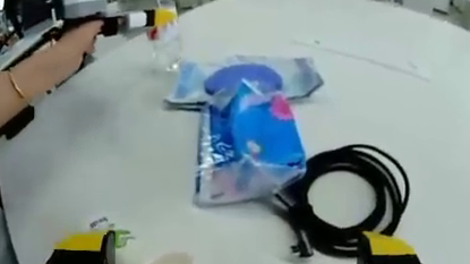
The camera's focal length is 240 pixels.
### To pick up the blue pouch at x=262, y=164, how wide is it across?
Probably around 11.0 cm.

